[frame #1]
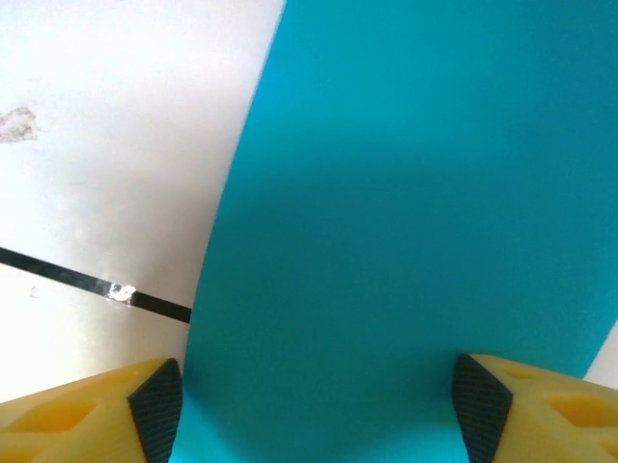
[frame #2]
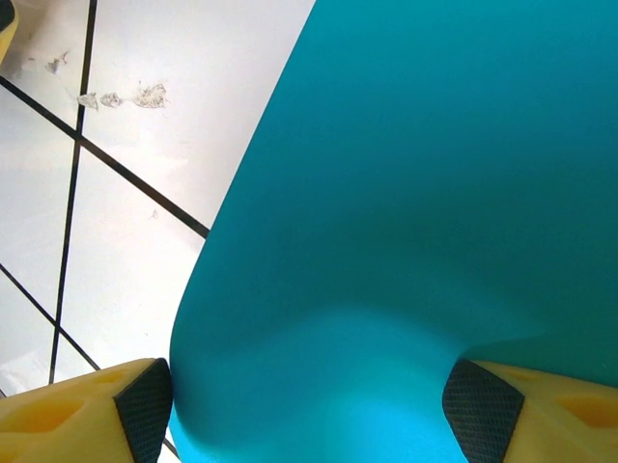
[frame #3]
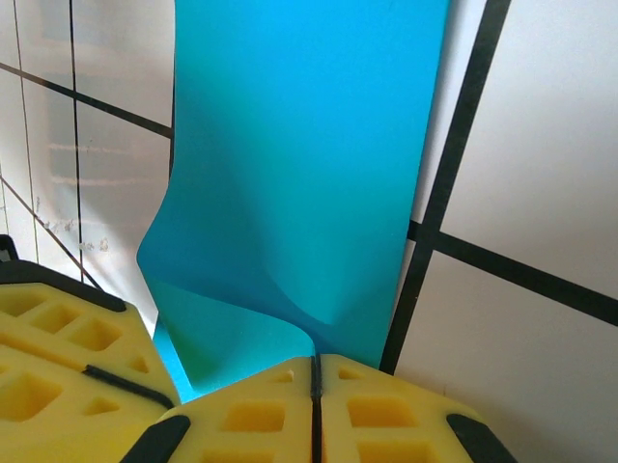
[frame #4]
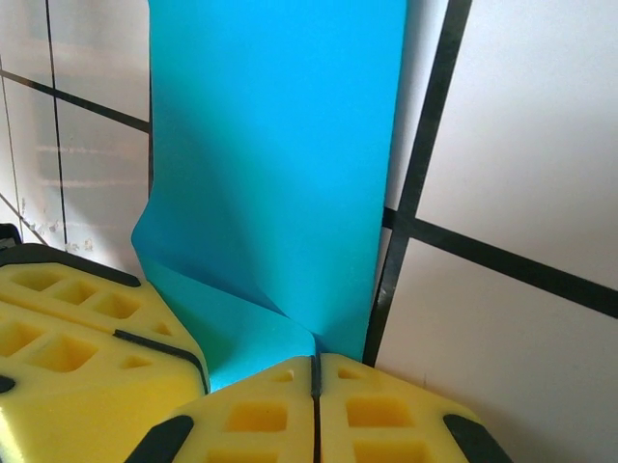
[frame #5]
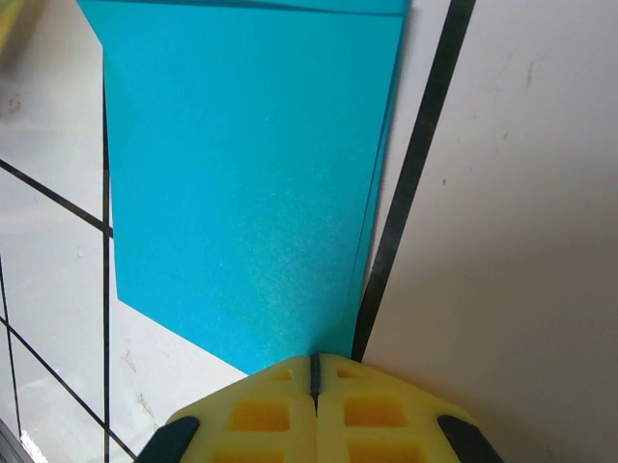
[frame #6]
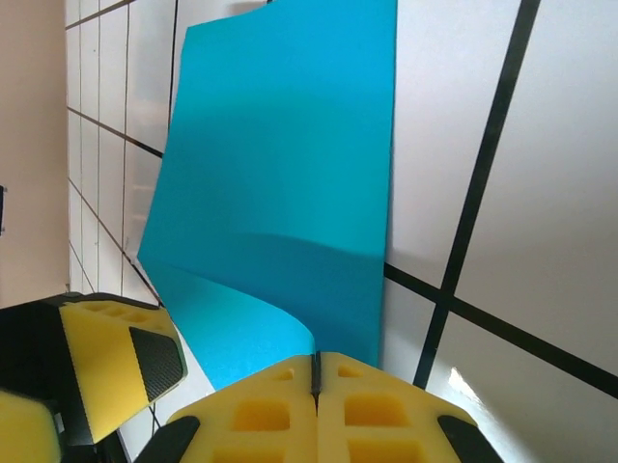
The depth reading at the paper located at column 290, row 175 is 0.134 m.
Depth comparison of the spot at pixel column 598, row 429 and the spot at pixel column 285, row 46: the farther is the spot at pixel column 285, row 46.
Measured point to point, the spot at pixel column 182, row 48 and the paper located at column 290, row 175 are 0.108 m apart.
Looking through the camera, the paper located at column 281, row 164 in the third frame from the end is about 0.093 m away.
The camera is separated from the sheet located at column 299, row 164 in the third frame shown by 0.096 m.
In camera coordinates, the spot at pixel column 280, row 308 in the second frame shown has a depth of 0.103 m.
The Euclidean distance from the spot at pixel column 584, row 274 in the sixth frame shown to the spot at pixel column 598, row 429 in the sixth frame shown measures 0.030 m.
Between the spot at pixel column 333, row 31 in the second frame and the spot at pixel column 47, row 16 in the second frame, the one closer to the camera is the spot at pixel column 333, row 31 in the second frame.
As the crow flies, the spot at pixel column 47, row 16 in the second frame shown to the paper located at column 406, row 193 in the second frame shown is 0.146 m.
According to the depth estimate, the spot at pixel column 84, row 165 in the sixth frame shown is 0.455 m from the camera.
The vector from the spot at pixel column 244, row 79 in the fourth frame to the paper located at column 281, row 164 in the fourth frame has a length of 0.024 m.
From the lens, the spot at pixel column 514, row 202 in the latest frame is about 0.081 m away.
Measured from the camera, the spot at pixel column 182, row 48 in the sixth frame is 0.190 m away.
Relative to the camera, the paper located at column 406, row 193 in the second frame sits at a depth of 0.084 m.
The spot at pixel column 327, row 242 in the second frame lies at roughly 0.096 m from the camera.
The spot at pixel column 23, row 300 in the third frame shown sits 0.102 m from the camera.
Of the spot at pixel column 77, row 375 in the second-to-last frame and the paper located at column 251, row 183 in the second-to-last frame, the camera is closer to the paper located at column 251, row 183 in the second-to-last frame.
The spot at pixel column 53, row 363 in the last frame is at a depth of 0.156 m.
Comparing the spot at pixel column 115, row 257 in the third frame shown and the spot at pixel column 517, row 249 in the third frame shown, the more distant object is the spot at pixel column 115, row 257 in the third frame shown.
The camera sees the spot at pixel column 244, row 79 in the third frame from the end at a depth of 0.096 m.
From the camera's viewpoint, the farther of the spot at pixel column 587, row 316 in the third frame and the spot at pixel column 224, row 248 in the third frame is the spot at pixel column 224, row 248 in the third frame.
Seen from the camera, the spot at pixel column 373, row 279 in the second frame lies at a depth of 0.091 m.
